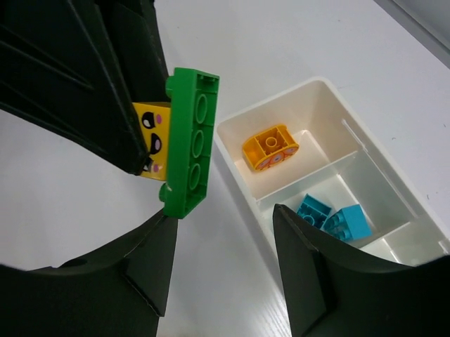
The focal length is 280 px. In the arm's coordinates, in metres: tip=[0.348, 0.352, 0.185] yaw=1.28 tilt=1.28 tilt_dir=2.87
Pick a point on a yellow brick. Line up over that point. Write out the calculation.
Yellow brick: at (155, 144)
Spot straight below the gripper: (237, 258)
Offset right in the picture ≈ -0.025 m
Offset up in the picture ≈ 0.015 m
Picture right, in the arm's axes = (cos(yaw), sin(yaw)) = (cos(1.28), sin(1.28)) = (0.287, 0.958)
Picture up, in the arm's axes = (-sin(yaw), cos(yaw)) = (-0.958, 0.287)
Move = offset right × picture right + offset up × picture up = -0.025 × (0.287, 0.958) + 0.015 × (-0.958, 0.287) = (-0.022, -0.020) m
Goal = tip + move = (0.348, 0.352) + (-0.022, -0.020) = (0.326, 0.332) m
Length of the move = √((-0.022)² + (-0.020)²) = 0.030 m
Lined up to begin with (within 0.02 m)? 0.030 ≥ 0.02, so no
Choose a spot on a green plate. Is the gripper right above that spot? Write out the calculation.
Green plate: at (188, 144)
Spot straight below the gripper: (237, 258)
Offset right in the picture ≈ -0.010 m
Offset up in the picture ≈ 0.014 m
Picture right, in the arm's axes = (cos(yaw), sin(yaw)) = (cos(1.28), sin(1.28)) = (0.287, 0.958)
Picture up, in the arm's axes = (-sin(yaw), cos(yaw)) = (-0.958, 0.287)
Move = offset right × picture right + offset up × picture up = -0.010 × (0.287, 0.958) + 0.014 × (-0.958, 0.287) = (-0.016, -0.006) m
Goal = tip + move = (0.348, 0.352) + (-0.016, -0.006) = (0.332, 0.346) m
Length of the move = √((-0.016)² + (-0.006)²) = 0.017 m
Lined up (within 0.02 m)? 0.017 < 0.02, so yes
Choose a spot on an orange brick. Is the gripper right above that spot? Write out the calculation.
Orange brick: at (271, 148)
Spot straight below the gripper: (237, 258)
Offset right in the picture ≈ 0.045 m
Offset up in the picture ≈ 0.119 m
Picture right, in the arm's axes = (cos(yaw), sin(yaw)) = (cos(1.28), sin(1.28)) = (0.287, 0.958)
Picture up, in the arm's axes = (-sin(yaw), cos(yaw)) = (-0.958, 0.287)
Move = offset right × picture right + offset up × picture up = 0.045 × (0.287, 0.958) + 0.119 × (-0.958, 0.287) = (-0.101, 0.077) m
Goal = tip + move = (0.348, 0.352) + (-0.101, 0.077) = (0.247, 0.429) m
Length of the move = √((-0.101)² + 0.077²) = 0.127 m
Lined up (within 0.02 m)? 0.127 ≥ 0.02, so no
